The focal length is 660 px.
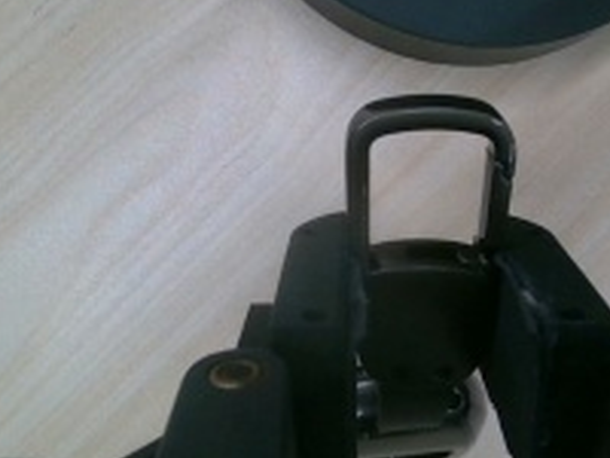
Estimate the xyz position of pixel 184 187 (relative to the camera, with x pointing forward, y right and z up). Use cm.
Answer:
(20.1, -3.5, 1.2)

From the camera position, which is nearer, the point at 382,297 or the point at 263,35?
the point at 382,297

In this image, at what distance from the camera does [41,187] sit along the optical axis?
0.203 m

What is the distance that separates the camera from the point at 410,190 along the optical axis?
0.199 meters

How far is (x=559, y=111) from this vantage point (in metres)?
0.196

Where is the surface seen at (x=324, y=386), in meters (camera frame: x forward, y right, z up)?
(0.075, 0.002, -0.018)

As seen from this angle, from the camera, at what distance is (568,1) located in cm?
19.3

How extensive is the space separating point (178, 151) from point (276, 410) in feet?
0.475

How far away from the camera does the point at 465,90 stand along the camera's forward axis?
0.644 ft

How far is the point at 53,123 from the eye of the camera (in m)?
0.201

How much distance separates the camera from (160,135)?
0.657ft

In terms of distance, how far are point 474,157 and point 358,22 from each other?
5.3cm

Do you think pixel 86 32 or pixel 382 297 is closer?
pixel 382 297

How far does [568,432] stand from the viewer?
7.6 centimetres

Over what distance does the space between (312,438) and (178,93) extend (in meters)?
0.144

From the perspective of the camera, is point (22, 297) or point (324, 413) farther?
point (22, 297)

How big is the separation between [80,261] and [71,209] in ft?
0.052

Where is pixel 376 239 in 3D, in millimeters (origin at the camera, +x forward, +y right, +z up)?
(200, 22, -3)

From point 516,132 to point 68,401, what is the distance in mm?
159

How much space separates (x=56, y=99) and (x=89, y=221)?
3.7 centimetres

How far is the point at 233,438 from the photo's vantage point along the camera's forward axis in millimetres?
63
